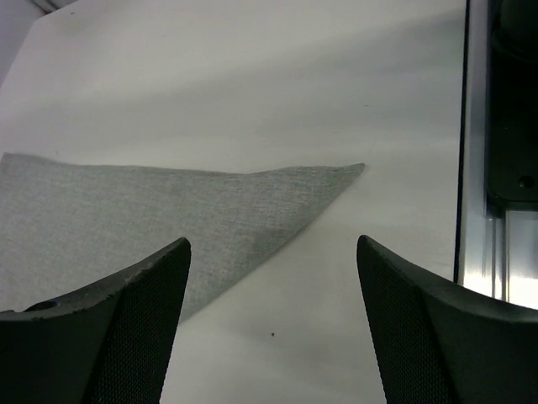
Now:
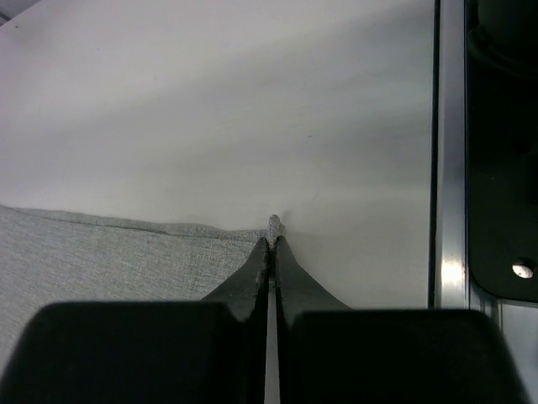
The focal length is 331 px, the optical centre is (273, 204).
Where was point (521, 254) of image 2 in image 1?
[524, 174]
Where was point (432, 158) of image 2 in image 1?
[461, 120]
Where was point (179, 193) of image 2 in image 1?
[250, 147]
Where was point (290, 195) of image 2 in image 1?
[349, 147]
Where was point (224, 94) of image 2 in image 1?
[290, 74]
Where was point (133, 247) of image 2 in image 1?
[208, 189]
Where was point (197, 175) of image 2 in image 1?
[267, 134]
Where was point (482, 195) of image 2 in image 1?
[498, 138]
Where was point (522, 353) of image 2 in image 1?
[520, 239]
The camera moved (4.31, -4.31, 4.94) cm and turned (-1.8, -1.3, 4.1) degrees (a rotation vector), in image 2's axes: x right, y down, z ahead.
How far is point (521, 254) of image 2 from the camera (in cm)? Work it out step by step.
Same point in image 1: (524, 174)
Lens distortion: small
With the camera's turn undone = (524, 174) rotated by (1.8, 1.3, -4.1) degrees = (534, 144)
Parallax in y = 144 - 254 = -110 px
Pixels from centre = 144 - 204 = -60 px
Depth = (focal length * move down - pixels from centre * move ahead) / parallax = (331 * (-4.31) - (-60) * 4.94) / (-110) = (-1426.61 - (-296.4)) / (-110) = -1130.21 / (-110) = 10.3 cm
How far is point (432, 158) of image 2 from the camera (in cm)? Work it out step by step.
Same point in image 1: (461, 120)
Lens distortion: small
With the camera's turn undone = (461, 120) rotated by (1.8, 1.3, -4.1) degrees = (466, 94)
Parallax in y = 94 - 158 = -64 px
Pixels from centre = 94 - 204 = -110 px
Depth = (focal length * move down - pixels from centre * move ahead) / parallax = (331 * (-4.31) - (-110) * 4.94) / (-64) = (-1426.61 - (-543.4)) / (-64) = -883.21 / (-64) = 13.8 cm
